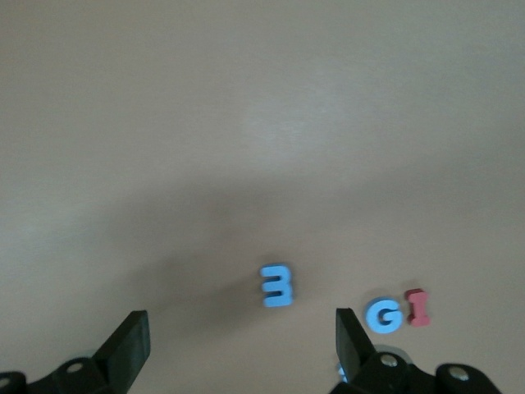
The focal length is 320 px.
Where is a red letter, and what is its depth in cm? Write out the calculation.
Position in the image: (417, 308)
Opposite edges: (415, 289), (420, 326)
Size in pixels = sqrt((420 - 415)**2 + (326 - 289)**2) = 37 px
Physical size ~ 3.5 cm
Depth = focal length * physical size / size in pixels = 320 * 3.5 / 37 = 30.3 cm
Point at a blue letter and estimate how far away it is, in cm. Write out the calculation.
Position in the image: (277, 286)
Opposite edges: (274, 263), (279, 306)
Size in pixels = sqrt((279 - 274)**2 + (306 - 263)**2) = 43 px
Physical size ~ 3.9 cm
Depth = focal length * physical size / size in pixels = 320 * 3.9 / 43 = 29.0 cm
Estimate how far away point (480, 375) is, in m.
0.095
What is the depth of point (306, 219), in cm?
27.7
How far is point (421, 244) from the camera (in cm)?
28.2
